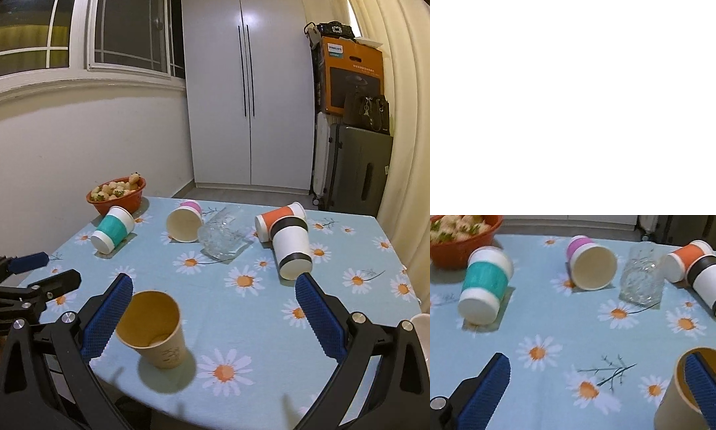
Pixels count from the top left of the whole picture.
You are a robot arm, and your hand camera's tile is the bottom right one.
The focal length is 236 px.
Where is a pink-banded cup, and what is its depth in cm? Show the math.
Location: (592, 267)
Edge pixels: (576, 286), (600, 244)
Apparent span = sqrt((600 - 576)**2 + (286 - 244)**2) = 48 px
Actual span ~ 7.4 cm
Depth = focal length * actual span / apparent span = 236 * 7.4 / 48 = 36.4 cm
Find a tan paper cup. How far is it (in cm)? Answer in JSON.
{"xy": [689, 412], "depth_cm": 14.7}
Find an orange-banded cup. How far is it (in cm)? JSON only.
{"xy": [685, 262], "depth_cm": 39.9}
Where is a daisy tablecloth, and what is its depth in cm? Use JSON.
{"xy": [560, 361], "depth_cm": 26.5}
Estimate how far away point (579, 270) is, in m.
0.357
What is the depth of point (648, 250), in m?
0.370
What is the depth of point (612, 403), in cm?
22.9
